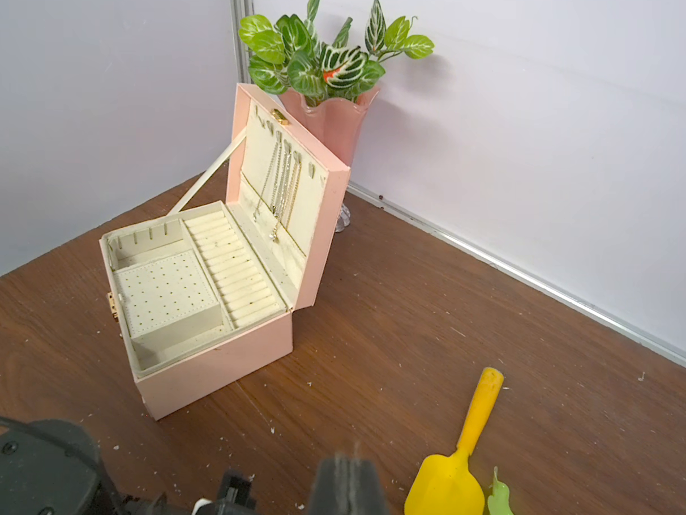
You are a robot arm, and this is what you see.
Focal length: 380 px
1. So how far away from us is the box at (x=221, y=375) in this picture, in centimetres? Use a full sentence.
Relative to the camera, the box at (x=221, y=375) sits at a depth of 45.1 cm.
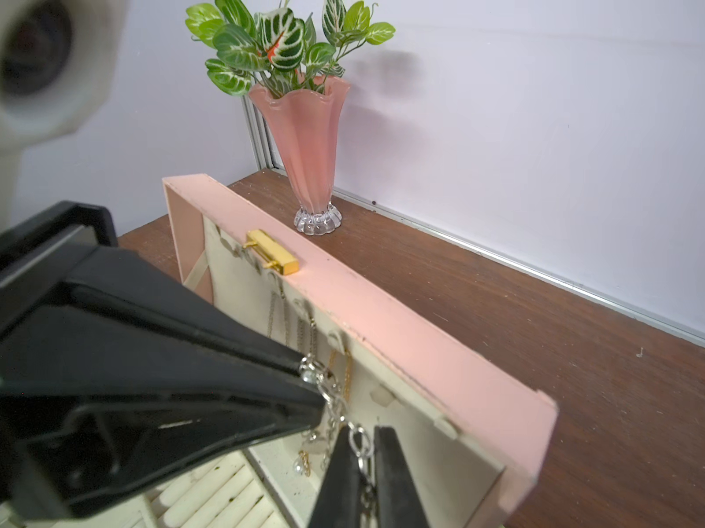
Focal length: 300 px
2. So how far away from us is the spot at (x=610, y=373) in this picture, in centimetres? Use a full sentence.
Relative to the camera, the spot at (x=610, y=373) sits at a depth of 35.3 cm.
